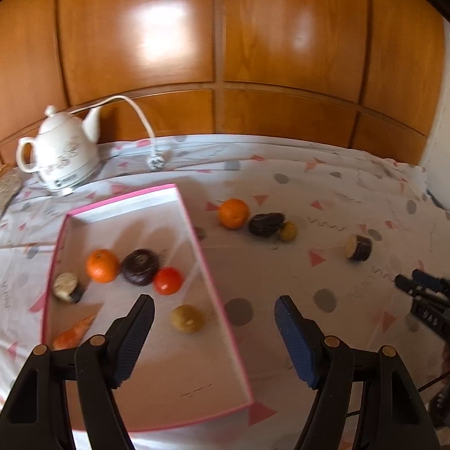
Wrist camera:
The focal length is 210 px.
Edge to edge, the red tomato spans 1 inch.
Comparing the pink-rimmed tray and the yellow-green fruit near 288,231, the more distant object is the yellow-green fruit.
In this photo, of the tan fruit near 187,318 and the red tomato, the one closer to the camera is the tan fruit.
Comparing the dark round fruit near 140,267 and the white teapot, the smaller distance from the camera belongs to the dark round fruit.
